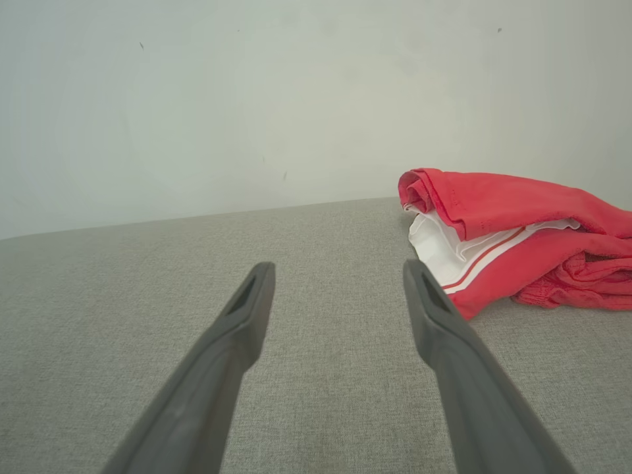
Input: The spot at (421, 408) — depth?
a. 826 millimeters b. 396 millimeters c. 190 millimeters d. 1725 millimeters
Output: c
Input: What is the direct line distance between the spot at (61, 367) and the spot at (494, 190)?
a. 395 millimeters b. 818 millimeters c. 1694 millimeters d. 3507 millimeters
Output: a
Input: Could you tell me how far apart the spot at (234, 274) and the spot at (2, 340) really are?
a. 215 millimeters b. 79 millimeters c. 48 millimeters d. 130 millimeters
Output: a
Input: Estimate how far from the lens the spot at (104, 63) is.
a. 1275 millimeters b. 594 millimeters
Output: b
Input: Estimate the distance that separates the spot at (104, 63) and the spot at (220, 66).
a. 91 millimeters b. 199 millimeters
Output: b
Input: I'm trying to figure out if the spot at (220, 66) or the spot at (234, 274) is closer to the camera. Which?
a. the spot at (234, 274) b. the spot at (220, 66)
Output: a
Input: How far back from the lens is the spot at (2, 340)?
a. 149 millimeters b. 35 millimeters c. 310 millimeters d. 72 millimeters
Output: c
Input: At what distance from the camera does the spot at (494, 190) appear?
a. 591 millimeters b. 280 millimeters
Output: b
